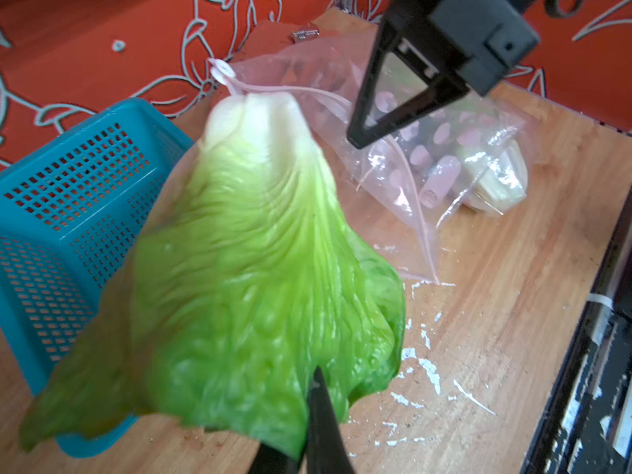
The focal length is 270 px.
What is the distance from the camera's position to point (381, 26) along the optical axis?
154 millimetres

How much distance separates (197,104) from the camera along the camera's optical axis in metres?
0.53

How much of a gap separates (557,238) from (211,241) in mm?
514

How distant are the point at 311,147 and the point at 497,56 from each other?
0.11m

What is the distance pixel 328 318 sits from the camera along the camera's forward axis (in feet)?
0.30

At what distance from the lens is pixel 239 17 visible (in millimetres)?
521

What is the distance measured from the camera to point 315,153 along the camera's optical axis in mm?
119

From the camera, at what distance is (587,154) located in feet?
1.59

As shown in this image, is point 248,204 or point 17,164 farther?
point 17,164

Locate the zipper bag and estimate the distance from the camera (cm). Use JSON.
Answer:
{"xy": [431, 177], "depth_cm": 37.9}

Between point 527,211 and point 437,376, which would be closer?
point 437,376

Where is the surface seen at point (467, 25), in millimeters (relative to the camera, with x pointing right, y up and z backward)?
(75, 99, -134)

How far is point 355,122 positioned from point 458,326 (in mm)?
290

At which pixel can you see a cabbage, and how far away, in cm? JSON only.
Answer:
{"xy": [247, 267], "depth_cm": 8.6}

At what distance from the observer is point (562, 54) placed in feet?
1.76

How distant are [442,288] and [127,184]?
0.52 meters

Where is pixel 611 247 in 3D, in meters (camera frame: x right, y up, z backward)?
(0.431, -0.014, -0.413)

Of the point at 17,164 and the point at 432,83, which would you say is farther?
the point at 17,164

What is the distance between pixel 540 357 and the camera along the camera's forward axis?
1.145 ft
